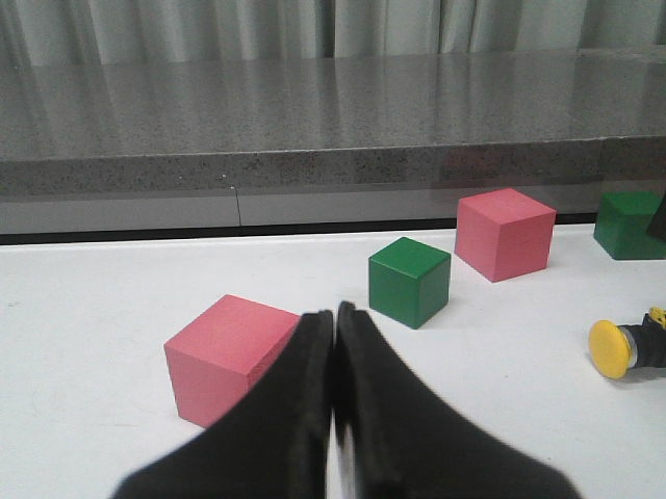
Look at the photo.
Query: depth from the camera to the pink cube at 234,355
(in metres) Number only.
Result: 0.298
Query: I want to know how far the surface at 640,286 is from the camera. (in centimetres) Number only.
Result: 45.3
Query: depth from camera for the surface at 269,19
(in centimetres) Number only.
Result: 112.5
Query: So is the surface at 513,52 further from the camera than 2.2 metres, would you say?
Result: nope
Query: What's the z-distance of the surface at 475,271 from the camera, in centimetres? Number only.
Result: 48.2
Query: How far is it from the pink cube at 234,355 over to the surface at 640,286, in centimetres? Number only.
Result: 36.3
